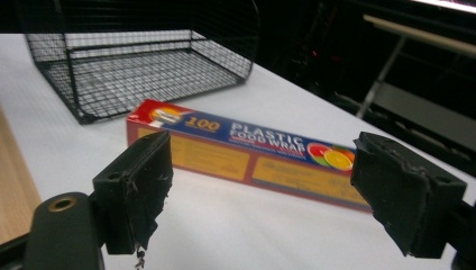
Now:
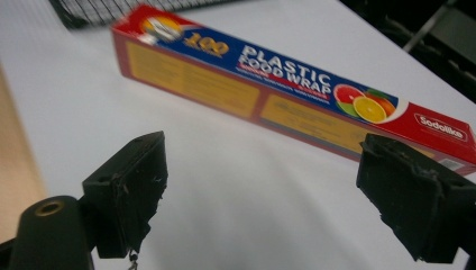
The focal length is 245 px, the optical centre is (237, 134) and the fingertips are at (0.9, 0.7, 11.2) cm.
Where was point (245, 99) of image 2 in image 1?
[238, 164]
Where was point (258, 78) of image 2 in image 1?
[247, 145]
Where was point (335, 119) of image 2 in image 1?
[313, 170]
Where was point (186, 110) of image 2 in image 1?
[188, 180]
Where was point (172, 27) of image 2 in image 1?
[174, 114]
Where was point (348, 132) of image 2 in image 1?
[326, 180]
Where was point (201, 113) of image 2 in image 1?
[201, 180]
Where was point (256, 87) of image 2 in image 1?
[246, 152]
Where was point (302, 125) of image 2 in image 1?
[288, 180]
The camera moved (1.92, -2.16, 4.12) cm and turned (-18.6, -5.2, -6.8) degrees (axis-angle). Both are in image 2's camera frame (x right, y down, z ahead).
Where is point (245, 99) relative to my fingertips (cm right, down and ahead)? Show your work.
Match in image 1: (238, 164)
Lens distortion: small
With the camera's turn undone = (238, 164) rotated by (18.6, 5.2, 6.8) degrees = (262, 85)
Parallax in x = 262 - 245 = 17 px
Pixels from centre = 262 - 237 = 25 px
Depth = (focal length * move right - pixels from centre * move ahead) / parallax = (245 * 1.92 - 25 * 4.12) / 17 = (470.4 - 103) / 17 = 367.4 / 17 = 21.6 cm
Right of the camera = (x - centre x) * depth / focal length = (245 - 237) * 21.6 / 245 = 0.7 cm
Down from the camera = (y - centre y) * depth / focal length = (99 - 134) * 21.6 / 245 = -3.1 cm
Offset = (right, down, depth) - fingertips = (0.7, -3.1, 21.6) - (0.9, 0.7, 11.2) = (-0.2, -3.8, 10.4) cm
Between the fingers? no
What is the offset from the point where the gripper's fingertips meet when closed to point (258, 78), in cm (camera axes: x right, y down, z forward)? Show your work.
Match in image 1: (247, 145)
Lens distortion: small
With the camera's turn undone = (247, 145) rotated by (18.6, 5.2, 6.8) degrees = (274, 66)
Parallax in x = 274 - 258 = 16 px
Pixels from centre = 274 - 237 = 37 px
Depth = (focal length * move right - pixels from centre * move ahead) / parallax = (245 * 1.92 - 37 * 4.12) / 16 = (470.4 - 152.44) / 16 = 317.96 / 16 = 19.9 cm
Right of the camera = (x - centre x) * depth / focal length = (258 - 237) * 19.9 / 245 = 1.7 cm
Down from the camera = (y - centre y) * depth / focal length = (78 - 134) * 19.9 / 245 = -4.5 cm
Offset = (right, down, depth) - fingertips = (1.7, -4.5, 19.9) - (0.9, 0.7, 11.2) = (0.8, -5.2, 8.7) cm
Between the fingers? no
